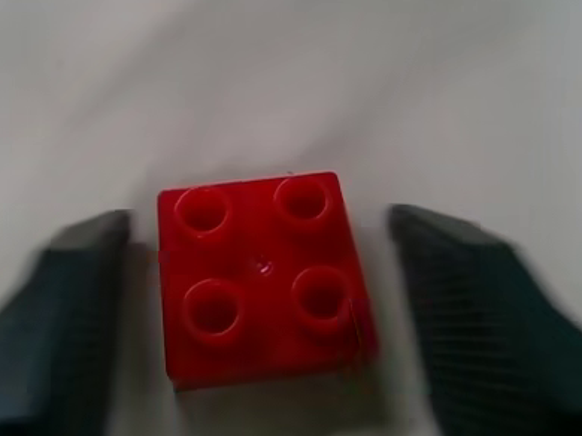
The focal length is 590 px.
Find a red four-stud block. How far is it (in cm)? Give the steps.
Position in the image: (260, 268)
Opposite edges: (162, 291), (359, 268)
Size in pixels = sqrt((359 - 162)^2 + (291 - 268)^2) = 198 px
True size: about 3.1 cm
Distance from the camera = focal length * true size / size in pixels = 590 * 3.1 / 198 = 9.2 cm
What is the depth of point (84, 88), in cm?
13.5
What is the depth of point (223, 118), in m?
0.13
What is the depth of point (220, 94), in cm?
13.4
